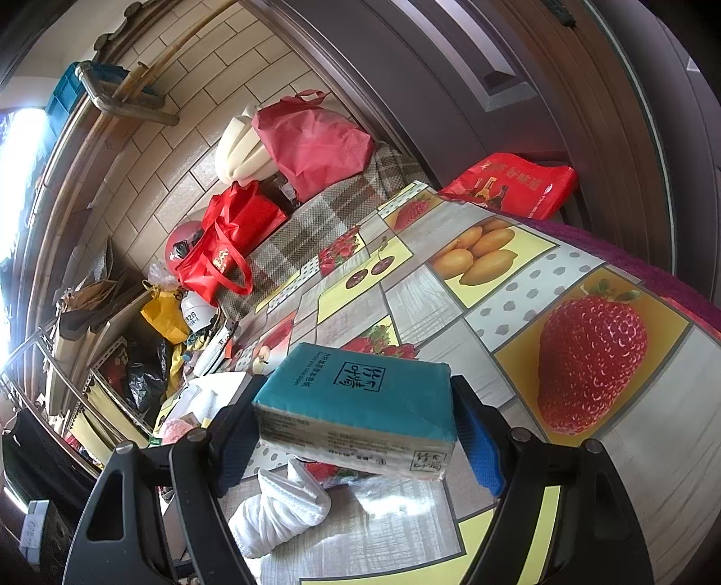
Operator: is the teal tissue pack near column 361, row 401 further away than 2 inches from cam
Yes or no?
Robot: Yes
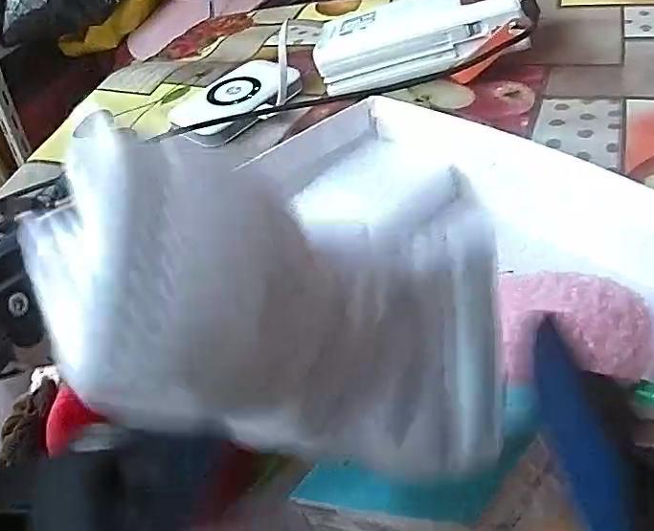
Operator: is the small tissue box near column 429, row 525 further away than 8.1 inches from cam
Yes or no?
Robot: No
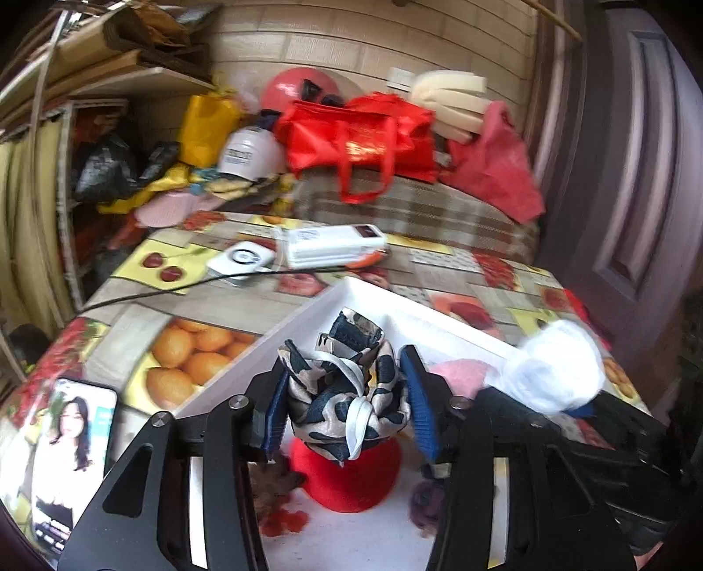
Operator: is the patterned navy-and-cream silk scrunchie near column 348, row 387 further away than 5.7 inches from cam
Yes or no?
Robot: No
